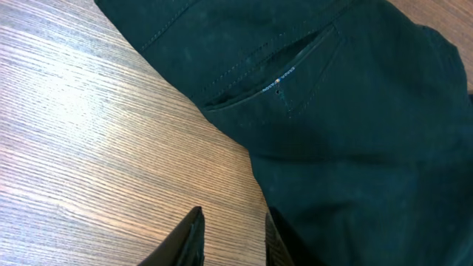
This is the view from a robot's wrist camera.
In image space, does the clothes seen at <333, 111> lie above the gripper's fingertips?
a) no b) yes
b
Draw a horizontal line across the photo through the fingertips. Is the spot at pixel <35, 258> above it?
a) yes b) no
b
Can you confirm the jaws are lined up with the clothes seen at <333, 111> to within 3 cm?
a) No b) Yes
a
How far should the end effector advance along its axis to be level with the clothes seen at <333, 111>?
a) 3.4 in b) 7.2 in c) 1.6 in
a
